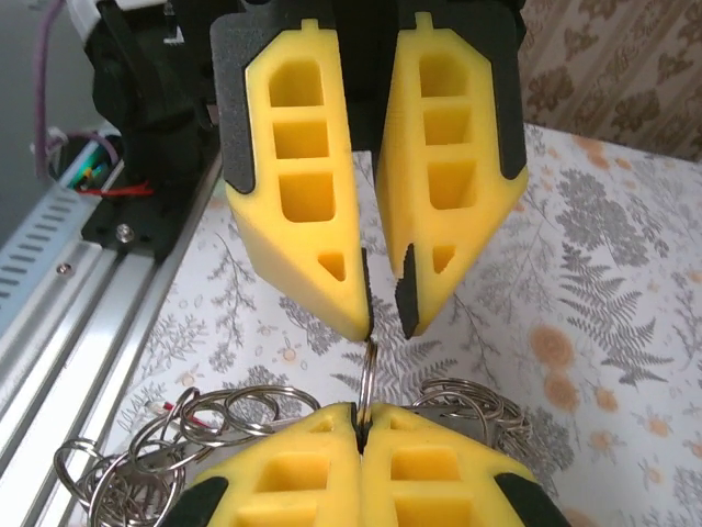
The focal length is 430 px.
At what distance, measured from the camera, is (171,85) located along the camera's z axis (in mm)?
303

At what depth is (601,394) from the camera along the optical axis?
0.348 m

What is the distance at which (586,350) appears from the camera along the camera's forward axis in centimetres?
37.2

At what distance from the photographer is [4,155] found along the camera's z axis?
0.386m

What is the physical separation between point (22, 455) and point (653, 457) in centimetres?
42.9

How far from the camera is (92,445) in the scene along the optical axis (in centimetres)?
25.6

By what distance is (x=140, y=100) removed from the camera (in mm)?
297

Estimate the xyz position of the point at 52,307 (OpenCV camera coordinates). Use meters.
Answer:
(-0.218, 0.032, 0.306)

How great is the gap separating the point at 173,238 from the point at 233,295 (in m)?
0.073

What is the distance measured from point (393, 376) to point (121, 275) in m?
0.226

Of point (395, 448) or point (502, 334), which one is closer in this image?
point (395, 448)

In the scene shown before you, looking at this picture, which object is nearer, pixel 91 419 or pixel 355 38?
pixel 355 38

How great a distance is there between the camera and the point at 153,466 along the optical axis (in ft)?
0.794

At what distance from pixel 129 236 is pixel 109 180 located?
0.290ft

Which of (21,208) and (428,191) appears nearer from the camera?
(428,191)

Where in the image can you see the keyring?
(370,373)

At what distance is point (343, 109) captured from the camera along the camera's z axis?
88 mm

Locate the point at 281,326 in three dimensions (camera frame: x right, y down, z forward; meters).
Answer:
(-0.056, 0.049, 0.332)
